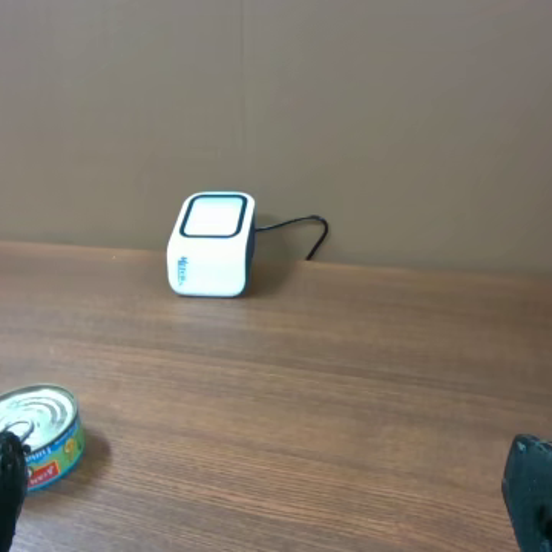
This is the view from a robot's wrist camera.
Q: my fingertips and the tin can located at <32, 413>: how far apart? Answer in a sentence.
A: The tin can located at <32, 413> is 29.9 cm away.
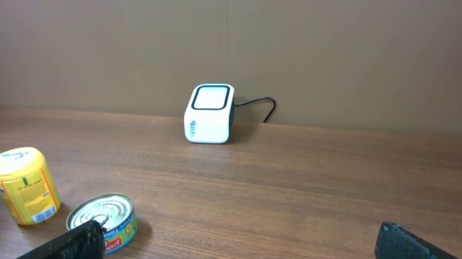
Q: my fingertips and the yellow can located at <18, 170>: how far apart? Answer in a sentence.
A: The yellow can located at <18, 170> is 35.8 cm away.
